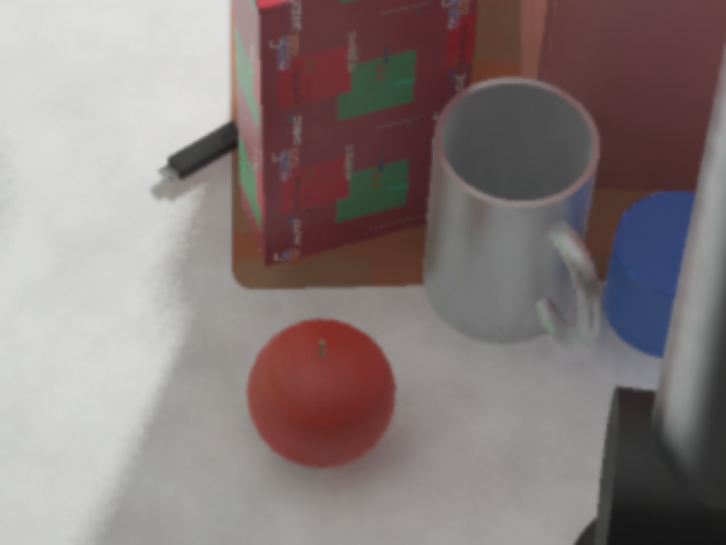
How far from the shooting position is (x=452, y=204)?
846 millimetres

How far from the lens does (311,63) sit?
0.824m

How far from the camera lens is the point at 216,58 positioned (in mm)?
999

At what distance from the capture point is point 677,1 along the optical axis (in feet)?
2.796

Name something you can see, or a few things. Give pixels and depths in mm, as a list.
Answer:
- mug (512, 247): 849 mm
- box (349, 70): 836 mm
- plug (201, 151): 956 mm

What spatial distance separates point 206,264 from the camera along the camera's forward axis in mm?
930

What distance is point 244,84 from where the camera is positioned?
858mm
